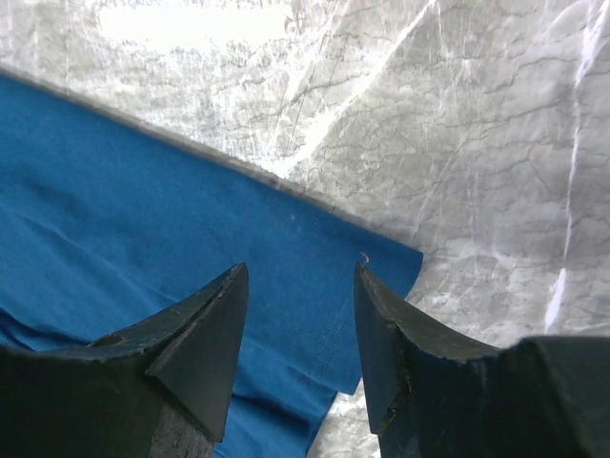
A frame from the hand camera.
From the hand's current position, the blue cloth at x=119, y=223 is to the left.
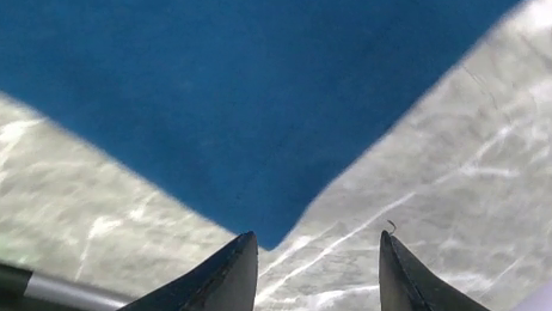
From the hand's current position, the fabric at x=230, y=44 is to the left.
